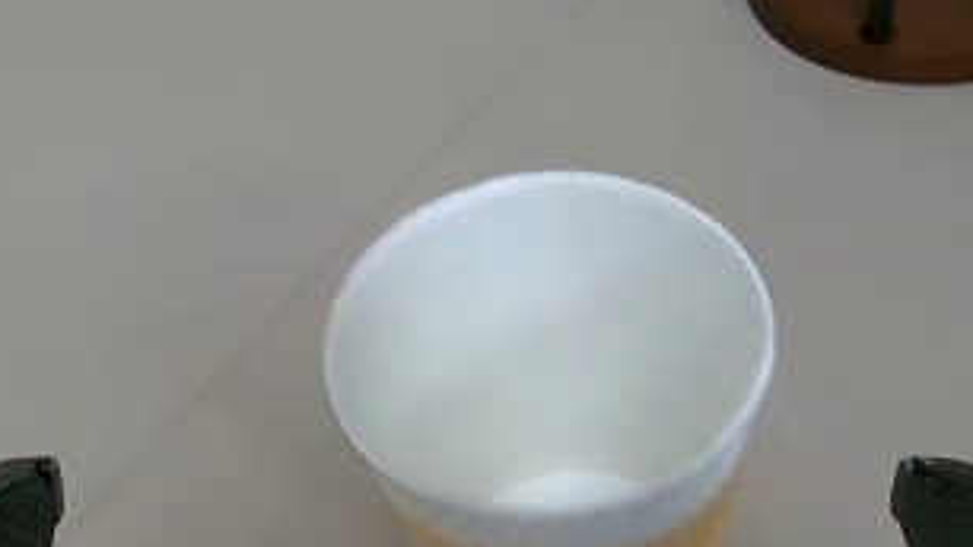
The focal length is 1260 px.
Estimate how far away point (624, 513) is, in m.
0.193
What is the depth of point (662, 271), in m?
0.221
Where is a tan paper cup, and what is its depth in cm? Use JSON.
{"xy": [548, 345], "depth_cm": 24.1}
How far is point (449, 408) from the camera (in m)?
0.242
